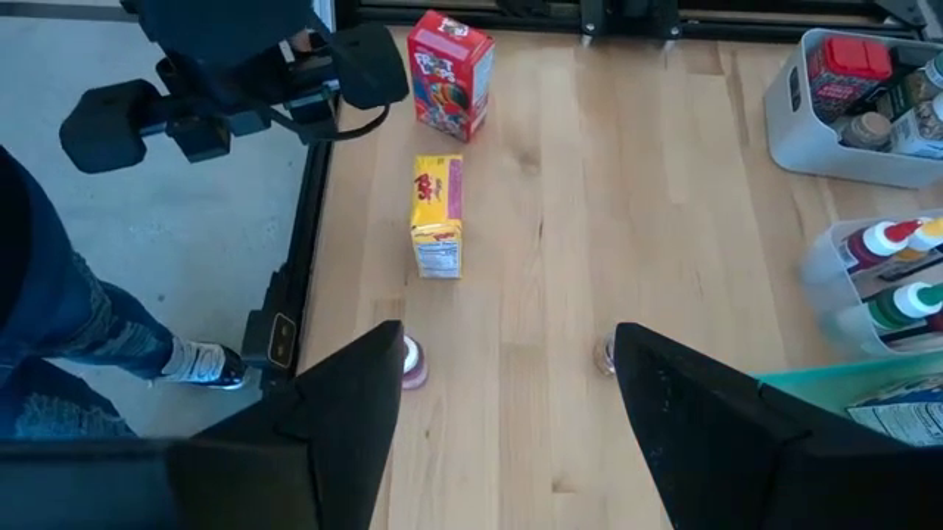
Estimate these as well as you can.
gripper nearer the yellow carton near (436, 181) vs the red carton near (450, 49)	the yellow carton
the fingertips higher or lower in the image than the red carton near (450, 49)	lower
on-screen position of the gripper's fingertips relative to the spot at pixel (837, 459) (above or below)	above
